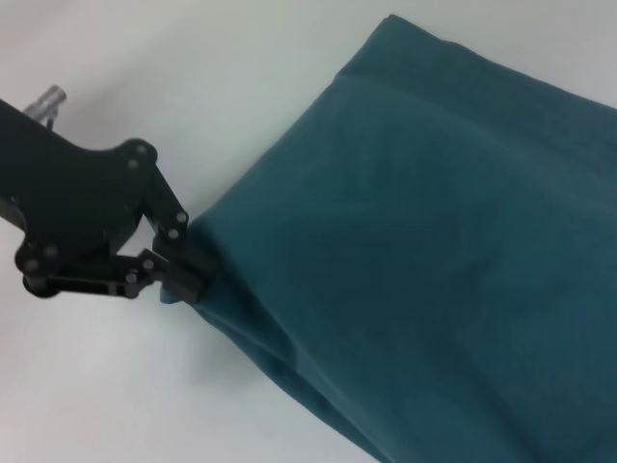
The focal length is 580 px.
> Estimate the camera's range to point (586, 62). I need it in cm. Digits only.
37.5
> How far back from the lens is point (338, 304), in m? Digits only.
0.328
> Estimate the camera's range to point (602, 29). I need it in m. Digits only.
0.382
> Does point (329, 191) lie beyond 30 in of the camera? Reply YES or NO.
NO
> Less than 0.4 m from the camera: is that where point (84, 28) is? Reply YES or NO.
NO
